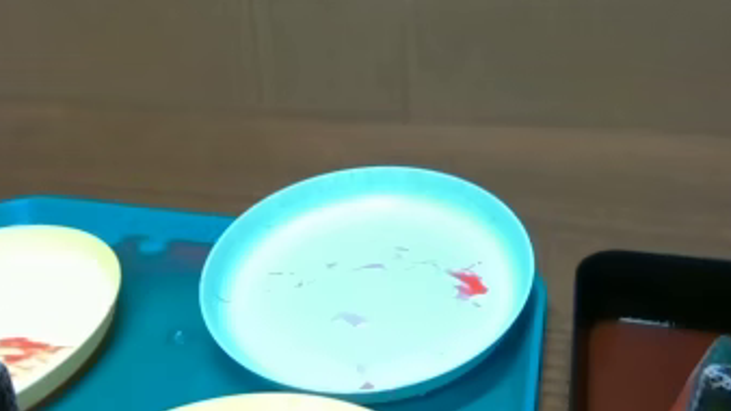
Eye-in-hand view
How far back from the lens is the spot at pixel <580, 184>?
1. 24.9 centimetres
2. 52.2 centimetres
2
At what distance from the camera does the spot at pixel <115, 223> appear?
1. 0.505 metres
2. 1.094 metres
1
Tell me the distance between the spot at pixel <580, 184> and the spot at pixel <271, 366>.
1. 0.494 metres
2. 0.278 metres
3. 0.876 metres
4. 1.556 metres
2
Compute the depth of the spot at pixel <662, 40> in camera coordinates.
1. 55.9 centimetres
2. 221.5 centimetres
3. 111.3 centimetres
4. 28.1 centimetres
1
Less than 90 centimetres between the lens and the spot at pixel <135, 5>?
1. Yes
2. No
1
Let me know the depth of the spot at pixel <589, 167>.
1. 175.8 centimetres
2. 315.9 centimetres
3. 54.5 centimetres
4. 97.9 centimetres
3
